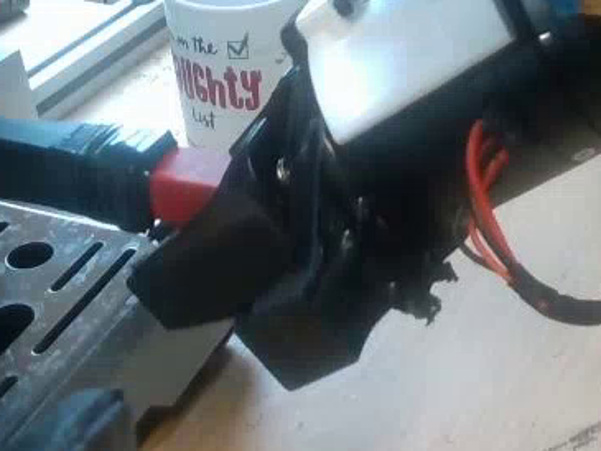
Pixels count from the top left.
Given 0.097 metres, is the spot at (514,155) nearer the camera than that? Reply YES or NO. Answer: NO
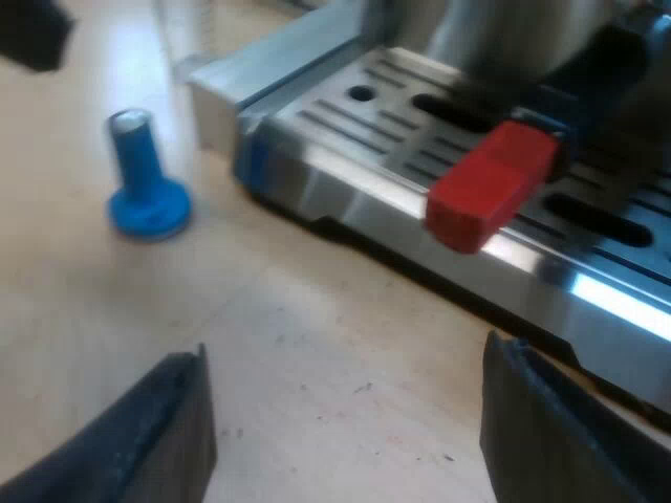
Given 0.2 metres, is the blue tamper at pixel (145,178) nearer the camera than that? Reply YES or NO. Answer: NO
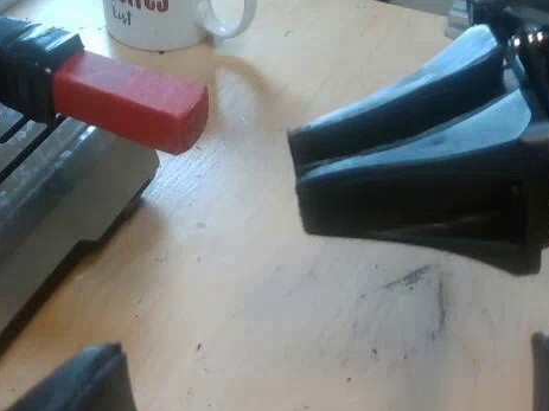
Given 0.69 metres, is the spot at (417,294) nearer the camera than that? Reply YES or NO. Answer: YES
